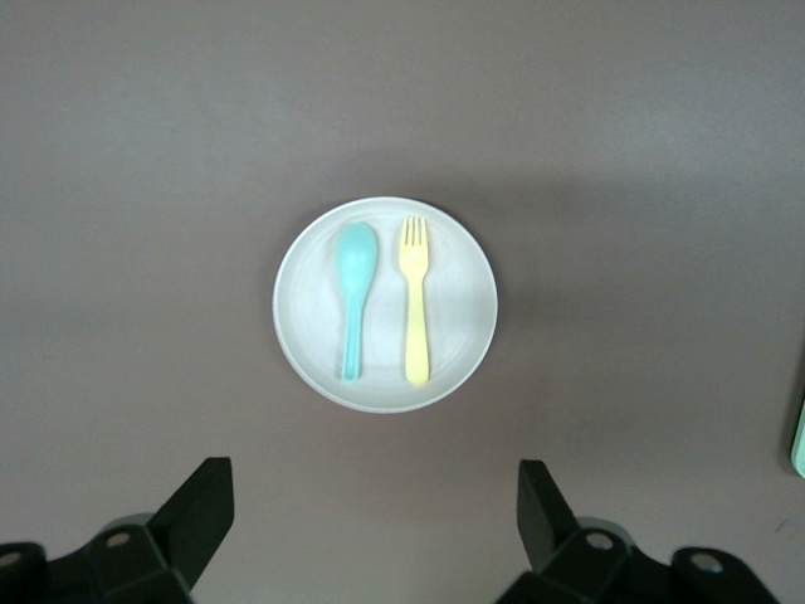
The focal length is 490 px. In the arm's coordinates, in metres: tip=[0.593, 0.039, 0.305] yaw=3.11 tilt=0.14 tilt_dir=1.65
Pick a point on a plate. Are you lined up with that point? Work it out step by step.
Plate: at (455, 296)
Going straight down, the gripper lands at: (390, 301)
Gap right in the image ≈ 0.061 m
Gap up in the image ≈ 0.003 m
Image right, in the arm's axes = (cos(yaw), sin(yaw)) = (cos(3.11), sin(3.11)) = (-1.000, 0.032)
Image up, in the arm's axes = (-sin(yaw), cos(yaw)) = (-0.032, -1.000)
Move = gap right × image right + gap up × image up = 0.061 × (-1.000, 0.032) + 0.003 × (-0.032, -1.000) = (-0.061, -0.001) m
Target = tip + move = (0.593, 0.039) + (-0.061, -0.001) = (0.532, 0.038) m
Length of the move = √((-0.061)² + (-0.001)²) = 0.061 m
Lined up (within 0.02 m)? 0.061 ≥ 0.02, so no
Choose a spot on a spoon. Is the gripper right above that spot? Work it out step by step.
Spoon: at (354, 291)
Going straight down, the gripper lands at: (390, 301)
Gap right in the image ≈ -0.031 m
Gap up in the image ≈ 0.014 m
Image right, in the arm's axes = (cos(yaw), sin(yaw)) = (cos(3.11), sin(3.11)) = (-1.000, 0.032)
Image up, in the arm's axes = (-sin(yaw), cos(yaw)) = (-0.032, -1.000)
Move = gap right × image right + gap up × image up = -0.031 × (-1.000, 0.032) + 0.014 × (-0.032, -1.000) = (0.031, -0.015) m
Target = tip + move = (0.593, 0.039) + (0.031, -0.015) = (0.624, 0.024) m
Length of the move = √(0.031² + (-0.015)²) = 0.034 m
Lined up (within 0.02 m)? 0.034 ≥ 0.02, so no
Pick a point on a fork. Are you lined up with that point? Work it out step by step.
Fork: at (413, 298)
Going straight down, the gripper lands at: (390, 301)
Gap right in the image ≈ 0.021 m
Gap up in the image ≈ 0.004 m
Image right, in the arm's axes = (cos(yaw), sin(yaw)) = (cos(3.11), sin(3.11)) = (-1.000, 0.032)
Image up, in the arm's axes = (-sin(yaw), cos(yaw)) = (-0.032, -1.000)
Move = gap right × image right + gap up × image up = 0.021 × (-1.000, 0.032) + 0.004 × (-0.032, -1.000) = (-0.021, -0.003) m
Target = tip + move = (0.593, 0.039) + (-0.021, -0.003) = (0.572, 0.036) m
Length of the move = √((-0.021)² + (-0.003)²) = 0.021 m
Lined up (within 0.02 m)? 0.021 ≥ 0.02, so no
